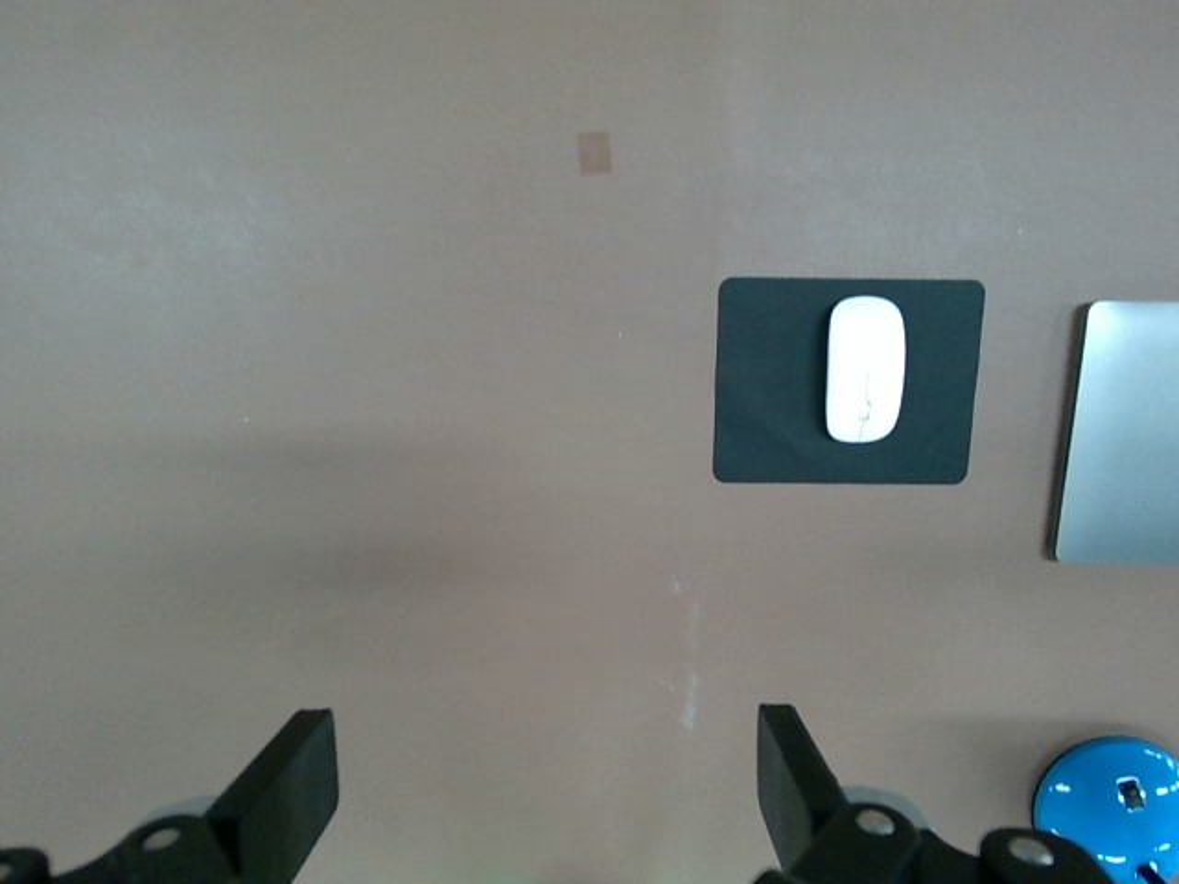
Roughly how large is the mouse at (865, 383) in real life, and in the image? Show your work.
Actual size: about 11.4 cm
Opposite edges: (863, 443), (868, 296)
Apparent size = sqrt((868 - 863)^2 + (443 - 296)^2) = 147 px
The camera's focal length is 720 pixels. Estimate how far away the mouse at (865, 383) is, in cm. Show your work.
Distance = focal length * actual size / apparent size = 720 * 11.4 / 147 = 55.8 cm
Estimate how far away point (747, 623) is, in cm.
60.1
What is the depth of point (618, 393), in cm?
56.6
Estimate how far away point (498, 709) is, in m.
0.62
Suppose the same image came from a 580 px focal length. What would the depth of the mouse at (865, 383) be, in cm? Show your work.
Distance = focal length * actual size / apparent size = 580 * 11.4 / 147 = 45.0 cm
